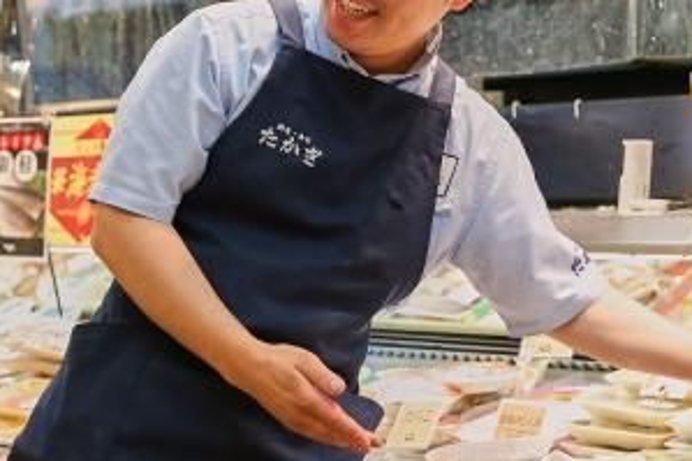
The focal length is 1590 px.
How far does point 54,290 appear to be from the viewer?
13.6 feet

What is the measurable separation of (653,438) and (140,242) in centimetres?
113

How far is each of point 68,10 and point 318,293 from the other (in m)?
5.20

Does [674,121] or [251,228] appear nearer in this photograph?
[251,228]

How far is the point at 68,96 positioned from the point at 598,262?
430 cm

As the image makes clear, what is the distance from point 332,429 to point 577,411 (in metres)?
1.04

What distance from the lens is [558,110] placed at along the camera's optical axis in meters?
4.60

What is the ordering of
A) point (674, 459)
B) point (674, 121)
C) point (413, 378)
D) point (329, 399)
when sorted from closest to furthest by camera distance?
point (329, 399) → point (674, 459) → point (413, 378) → point (674, 121)

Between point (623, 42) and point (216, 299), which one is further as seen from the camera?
point (623, 42)

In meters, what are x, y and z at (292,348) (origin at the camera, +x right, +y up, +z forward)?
(-0.07, -0.15, 2.00)

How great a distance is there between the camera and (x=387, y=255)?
2.19 m

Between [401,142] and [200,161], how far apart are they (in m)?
0.28

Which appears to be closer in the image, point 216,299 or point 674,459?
point 216,299

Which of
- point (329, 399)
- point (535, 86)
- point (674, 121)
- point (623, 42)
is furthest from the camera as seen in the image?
point (535, 86)

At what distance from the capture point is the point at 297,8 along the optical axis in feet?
7.32

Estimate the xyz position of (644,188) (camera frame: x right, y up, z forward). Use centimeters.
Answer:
(64, 9, 339)

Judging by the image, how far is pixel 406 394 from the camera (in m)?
3.15

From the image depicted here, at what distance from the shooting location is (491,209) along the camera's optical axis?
2.37 meters

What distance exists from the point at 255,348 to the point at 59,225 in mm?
1377

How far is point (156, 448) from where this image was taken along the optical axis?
2131mm

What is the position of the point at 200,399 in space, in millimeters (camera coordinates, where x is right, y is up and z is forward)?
(-193, -224, 2126)

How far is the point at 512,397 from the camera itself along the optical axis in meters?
3.14

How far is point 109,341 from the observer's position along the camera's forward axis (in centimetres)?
218
